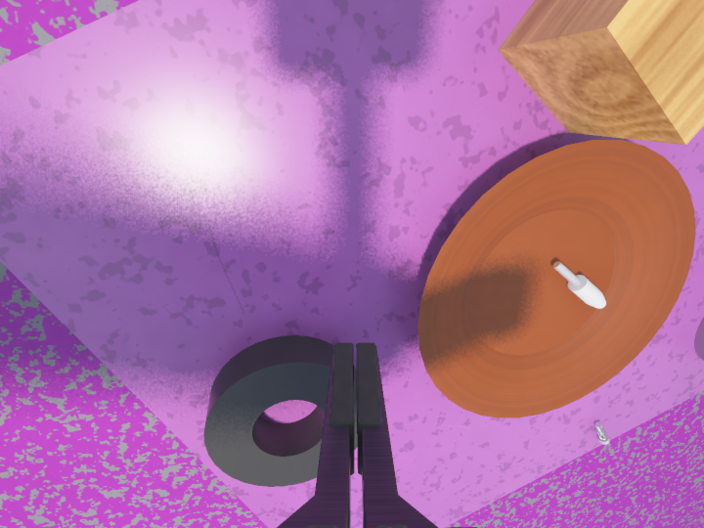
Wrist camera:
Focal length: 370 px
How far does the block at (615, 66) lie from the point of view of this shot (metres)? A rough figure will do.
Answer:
0.10
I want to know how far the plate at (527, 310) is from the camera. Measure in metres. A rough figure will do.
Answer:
0.19
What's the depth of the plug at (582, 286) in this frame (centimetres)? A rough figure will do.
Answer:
18
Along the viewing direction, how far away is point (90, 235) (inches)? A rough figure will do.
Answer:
5
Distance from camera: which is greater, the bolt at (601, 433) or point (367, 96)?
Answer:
bolt at (601, 433)
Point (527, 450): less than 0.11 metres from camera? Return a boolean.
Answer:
False
